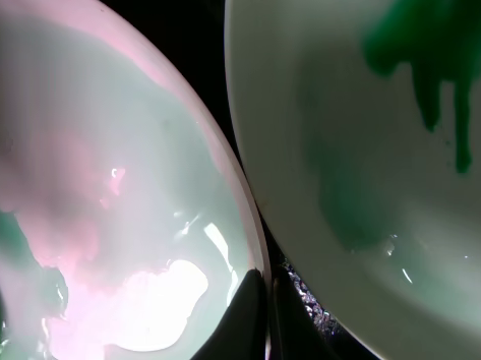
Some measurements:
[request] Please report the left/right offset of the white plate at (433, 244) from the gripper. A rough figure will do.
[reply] Right by 5 cm.
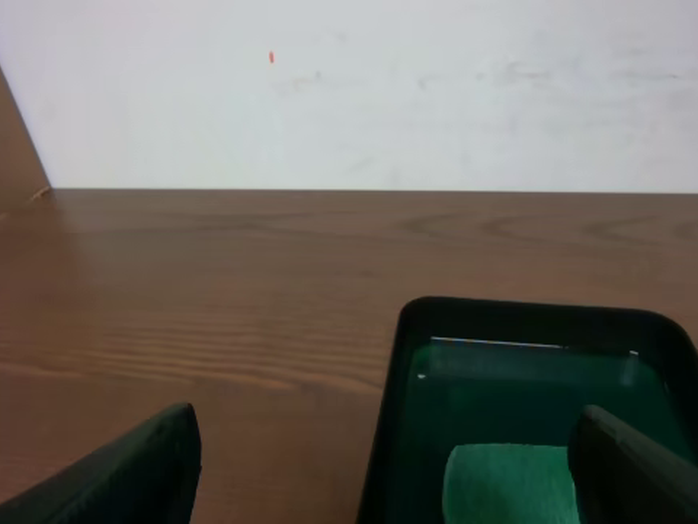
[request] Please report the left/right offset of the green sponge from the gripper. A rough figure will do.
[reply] Right by 6 cm.
